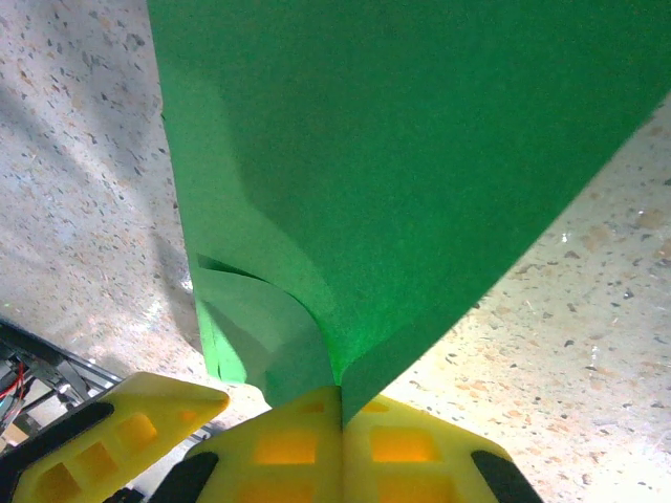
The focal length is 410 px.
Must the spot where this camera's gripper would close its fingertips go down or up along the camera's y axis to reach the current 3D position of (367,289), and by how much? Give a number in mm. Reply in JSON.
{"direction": "up", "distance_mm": 26}

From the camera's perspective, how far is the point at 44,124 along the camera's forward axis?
134 mm

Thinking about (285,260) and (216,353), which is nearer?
(285,260)

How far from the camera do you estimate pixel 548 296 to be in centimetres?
8.9

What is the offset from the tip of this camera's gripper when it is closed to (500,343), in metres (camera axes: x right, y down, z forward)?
(0.040, -0.012, 0.011)

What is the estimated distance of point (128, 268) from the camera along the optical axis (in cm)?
17.3

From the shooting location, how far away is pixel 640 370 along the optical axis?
0.295 ft

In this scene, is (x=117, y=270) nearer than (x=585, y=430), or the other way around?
(x=585, y=430)

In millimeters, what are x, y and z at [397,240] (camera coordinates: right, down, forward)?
(14, -3, 92)

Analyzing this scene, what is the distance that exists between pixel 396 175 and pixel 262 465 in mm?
57

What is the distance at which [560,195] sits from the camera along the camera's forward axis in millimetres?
73

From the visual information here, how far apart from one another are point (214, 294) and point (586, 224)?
4.50 inches

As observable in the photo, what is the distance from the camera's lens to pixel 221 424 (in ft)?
0.83

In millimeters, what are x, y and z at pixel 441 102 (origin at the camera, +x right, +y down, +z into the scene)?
(18, -27, 71)

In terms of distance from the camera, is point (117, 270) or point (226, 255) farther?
point (117, 270)

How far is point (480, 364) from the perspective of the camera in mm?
112

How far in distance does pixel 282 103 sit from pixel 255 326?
3.29 inches

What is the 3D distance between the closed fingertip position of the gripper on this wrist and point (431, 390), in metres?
0.05

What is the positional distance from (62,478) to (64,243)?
109 millimetres

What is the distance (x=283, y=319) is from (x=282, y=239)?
3.3 centimetres

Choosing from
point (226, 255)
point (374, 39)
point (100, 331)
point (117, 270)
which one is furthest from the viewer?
point (100, 331)

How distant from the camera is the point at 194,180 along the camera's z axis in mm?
114

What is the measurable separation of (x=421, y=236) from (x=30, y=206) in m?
0.18

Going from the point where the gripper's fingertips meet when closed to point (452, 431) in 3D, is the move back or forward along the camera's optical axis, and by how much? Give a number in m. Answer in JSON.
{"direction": "back", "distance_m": 0.024}

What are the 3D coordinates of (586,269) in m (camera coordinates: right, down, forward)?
(0.049, 0.003, 0.081)

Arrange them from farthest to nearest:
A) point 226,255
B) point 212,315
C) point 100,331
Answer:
point 100,331 → point 212,315 → point 226,255

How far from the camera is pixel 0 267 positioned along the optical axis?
25.4 cm
